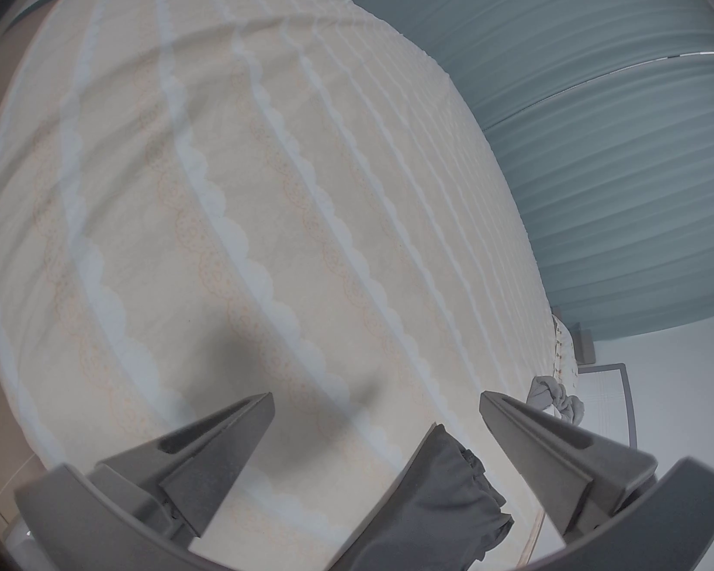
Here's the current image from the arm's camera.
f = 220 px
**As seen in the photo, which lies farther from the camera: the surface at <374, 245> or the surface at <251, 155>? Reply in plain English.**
Of the surface at <374, 245> and the surface at <251, 155>, the one farther from the camera is the surface at <374, 245>.

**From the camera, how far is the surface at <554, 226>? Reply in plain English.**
As far as I can tell, the surface at <554, 226> is 108.0 centimetres from the camera.

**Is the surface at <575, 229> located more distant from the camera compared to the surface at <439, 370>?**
Yes

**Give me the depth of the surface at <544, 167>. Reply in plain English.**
The distance from the camera to the surface at <544, 167> is 97.4 centimetres.

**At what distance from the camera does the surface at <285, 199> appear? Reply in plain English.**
Seen from the camera, the surface at <285, 199> lies at a depth of 15.1 centimetres.

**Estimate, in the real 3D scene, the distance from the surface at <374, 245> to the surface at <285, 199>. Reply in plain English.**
distance from the surface at <374, 245> to the surface at <285, 199> is roughly 8.5 centimetres

